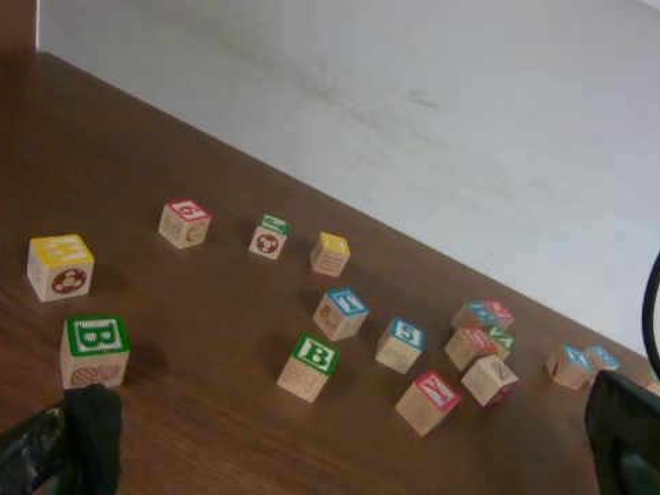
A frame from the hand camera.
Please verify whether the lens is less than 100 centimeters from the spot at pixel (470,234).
Yes
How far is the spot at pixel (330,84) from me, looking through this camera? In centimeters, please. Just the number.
57.8
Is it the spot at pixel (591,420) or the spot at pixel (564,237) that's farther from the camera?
spot at pixel (564,237)
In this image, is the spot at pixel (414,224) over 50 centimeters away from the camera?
Yes
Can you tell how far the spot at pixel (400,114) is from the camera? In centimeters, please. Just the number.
57.3
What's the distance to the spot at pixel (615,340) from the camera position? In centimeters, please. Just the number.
63.2
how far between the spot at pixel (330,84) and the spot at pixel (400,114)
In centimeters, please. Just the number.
9.9
